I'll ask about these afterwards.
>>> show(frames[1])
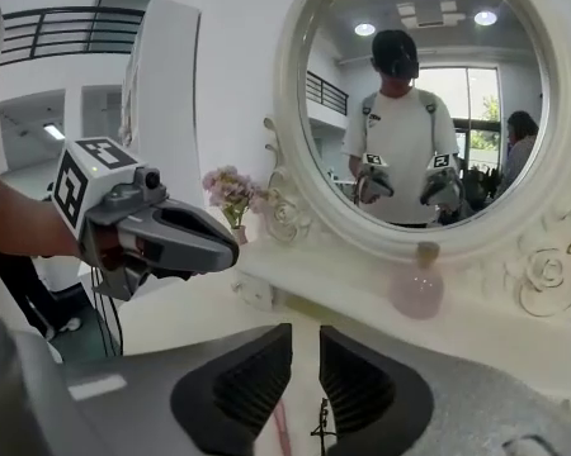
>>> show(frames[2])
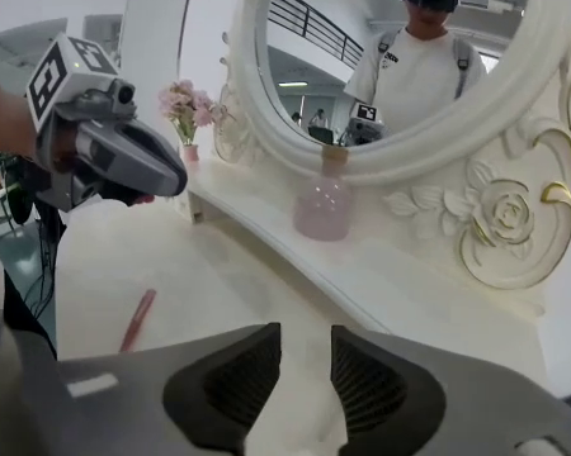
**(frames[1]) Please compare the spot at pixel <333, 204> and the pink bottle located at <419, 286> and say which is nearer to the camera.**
pink bottle located at <419, 286>

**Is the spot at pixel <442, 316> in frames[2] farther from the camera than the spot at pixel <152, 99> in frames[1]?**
nope

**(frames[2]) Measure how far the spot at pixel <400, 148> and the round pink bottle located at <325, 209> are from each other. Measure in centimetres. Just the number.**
10.6

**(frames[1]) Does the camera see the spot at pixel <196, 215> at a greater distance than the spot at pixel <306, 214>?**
nope

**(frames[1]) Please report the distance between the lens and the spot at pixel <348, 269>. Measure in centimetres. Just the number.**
35.1

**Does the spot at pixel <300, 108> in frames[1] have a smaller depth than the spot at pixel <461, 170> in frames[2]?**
nope

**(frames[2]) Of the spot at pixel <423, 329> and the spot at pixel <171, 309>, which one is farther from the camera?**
spot at pixel <171, 309>

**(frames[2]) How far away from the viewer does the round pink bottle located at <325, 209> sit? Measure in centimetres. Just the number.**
21.3

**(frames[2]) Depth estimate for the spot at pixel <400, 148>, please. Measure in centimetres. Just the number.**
17.5

